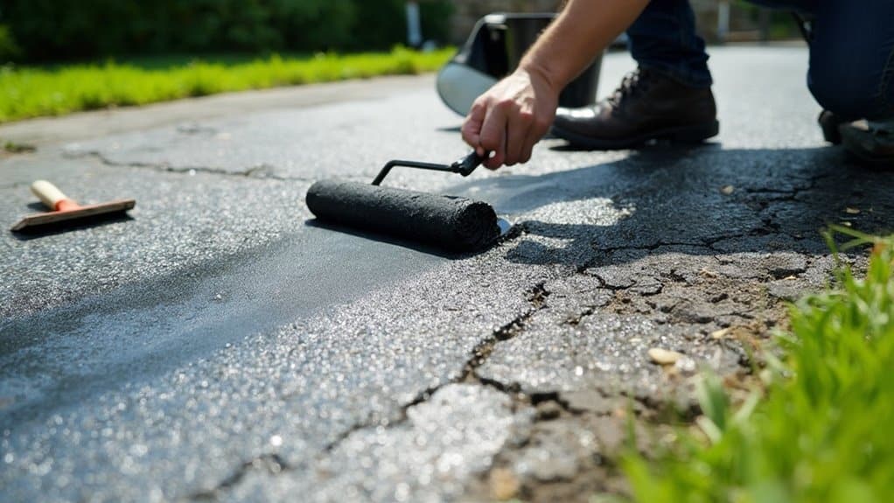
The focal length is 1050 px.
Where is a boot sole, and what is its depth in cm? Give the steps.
Location: (642, 138)
Endpoints: (555, 135), (719, 131)
Size in pixels = √((719 - 555)² + (135 - 131)²) = 164 px
Physical size ≈ 26.8 cm
Distance = focal length × physical size / size in pixels = 1050 × 26.8 / 164 = 171.6 cm
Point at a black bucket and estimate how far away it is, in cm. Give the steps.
Location: (503, 59)
Endpoints: (441, 70), (602, 59)
Size in pixels = √((602 - 441)² + (70 - 59)²) = 161 px
Physical size ≈ 30.1 cm
Distance = focal length × physical size / size in pixels = 1050 × 30.1 / 161 = 196.3 cm
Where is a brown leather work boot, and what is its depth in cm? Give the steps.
Location: (641, 115)
Endpoints: (554, 127), (715, 103)
Size in pixels = √((715 - 554)² + (127 - 103)²) = 163 px
Physical size ≈ 26.0 cm
Distance = focal length × physical size / size in pixels = 1050 × 26.0 / 163 = 167.5 cm
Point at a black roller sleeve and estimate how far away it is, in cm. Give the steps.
Location: (405, 214)
Endpoints: (309, 197), (498, 231)
Size in pixels = √((498 - 309)² + (231 - 197)²) = 192 px
Physical size ≈ 23.3 cm
Distance = focal length × physical size / size in pixels = 1050 × 23.3 / 192 = 127.4 cm
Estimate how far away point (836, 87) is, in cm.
146.2
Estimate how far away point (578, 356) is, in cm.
102.0
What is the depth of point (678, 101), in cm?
165.9
